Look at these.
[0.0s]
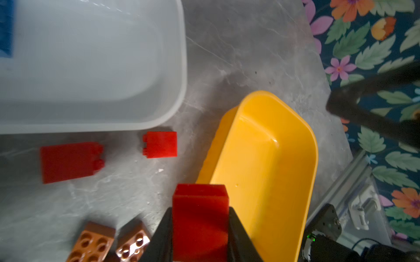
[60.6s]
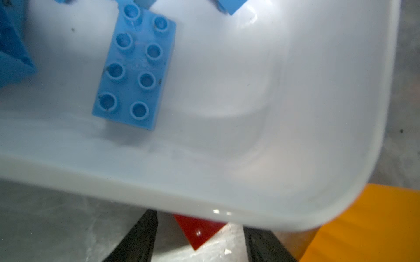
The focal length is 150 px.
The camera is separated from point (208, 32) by 11.6 cm.
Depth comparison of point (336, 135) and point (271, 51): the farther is point (271, 51).
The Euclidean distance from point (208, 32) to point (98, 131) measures 10.5 cm.
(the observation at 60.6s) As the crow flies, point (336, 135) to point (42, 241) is 17.5 cm.
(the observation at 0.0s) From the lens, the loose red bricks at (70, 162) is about 13.9 cm away.
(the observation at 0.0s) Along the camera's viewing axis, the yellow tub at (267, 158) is 27.0 cm out.
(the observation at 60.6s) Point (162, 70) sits 8.8 cm from the camera.
